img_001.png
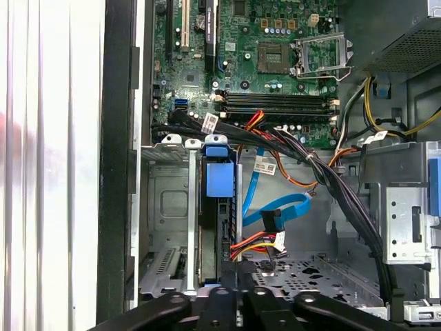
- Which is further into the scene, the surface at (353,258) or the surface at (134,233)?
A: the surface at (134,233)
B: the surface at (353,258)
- B
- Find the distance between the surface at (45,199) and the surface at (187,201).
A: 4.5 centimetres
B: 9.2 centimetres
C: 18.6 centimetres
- C
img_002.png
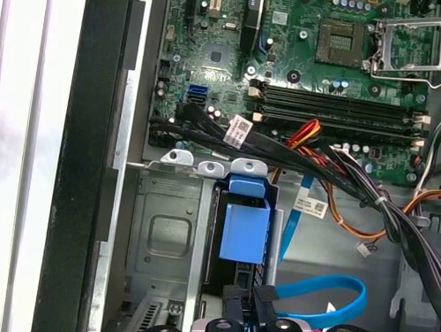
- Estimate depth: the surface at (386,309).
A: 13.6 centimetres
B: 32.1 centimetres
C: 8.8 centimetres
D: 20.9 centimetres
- B
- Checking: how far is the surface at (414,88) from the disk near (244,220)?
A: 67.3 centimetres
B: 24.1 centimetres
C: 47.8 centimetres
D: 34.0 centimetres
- B
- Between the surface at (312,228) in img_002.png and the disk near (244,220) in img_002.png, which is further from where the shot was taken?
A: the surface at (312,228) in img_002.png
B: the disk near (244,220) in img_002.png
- A
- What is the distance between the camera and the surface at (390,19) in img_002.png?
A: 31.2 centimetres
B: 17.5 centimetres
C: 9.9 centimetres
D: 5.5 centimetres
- A
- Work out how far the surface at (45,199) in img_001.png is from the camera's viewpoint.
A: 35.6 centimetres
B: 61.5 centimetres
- A
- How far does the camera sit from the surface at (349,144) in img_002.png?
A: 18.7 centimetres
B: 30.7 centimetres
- B
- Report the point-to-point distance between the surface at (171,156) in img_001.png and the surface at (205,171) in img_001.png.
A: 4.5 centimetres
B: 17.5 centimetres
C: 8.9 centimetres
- C
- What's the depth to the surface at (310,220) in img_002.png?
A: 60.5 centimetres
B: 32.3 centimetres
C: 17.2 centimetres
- B
